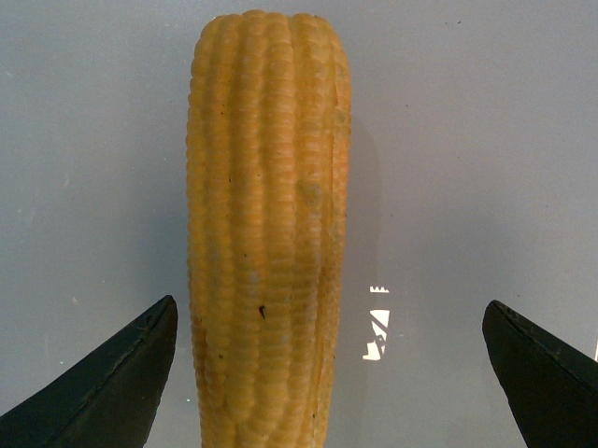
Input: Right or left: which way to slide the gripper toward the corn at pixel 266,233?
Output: left
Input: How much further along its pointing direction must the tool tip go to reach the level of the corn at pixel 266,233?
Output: roughly 8 mm
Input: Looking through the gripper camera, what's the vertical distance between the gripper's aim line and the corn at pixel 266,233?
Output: 20 mm up
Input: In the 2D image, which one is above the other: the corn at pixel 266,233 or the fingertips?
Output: the corn at pixel 266,233
